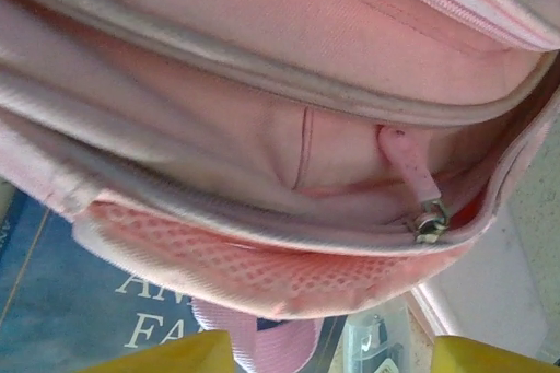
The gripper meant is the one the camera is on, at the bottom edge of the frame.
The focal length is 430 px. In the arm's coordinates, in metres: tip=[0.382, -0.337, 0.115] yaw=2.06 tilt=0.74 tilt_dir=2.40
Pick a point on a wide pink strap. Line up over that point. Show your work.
Wide pink strap: at (271, 353)
Going straight down, the gripper lands at: (271, 312)
Error right in the picture: about 0.016 m
Error up in the picture: about -0.034 m
Picture right, in the arm's axes = (cos(yaw), sin(yaw)) = (cos(2.06), sin(2.06)) = (-0.470, 0.883)
Picture up, in the arm's axes = (-sin(yaw), cos(yaw)) = (-0.883, -0.470)
Move = error right * picture right + error up * picture up = 0.016 * (-0.470, 0.883) + (-0.034) * (-0.883, -0.470) = (0.023, 0.030) m
Target = tip + move = (0.382, -0.337) + (0.023, 0.030) = (0.405, -0.307) m
Length of the move = sqrt(0.023^2 + 0.030^2) = 0.038 m
Lined up to begin with (within 0.02 m)? 0.038 >= 0.02, so no
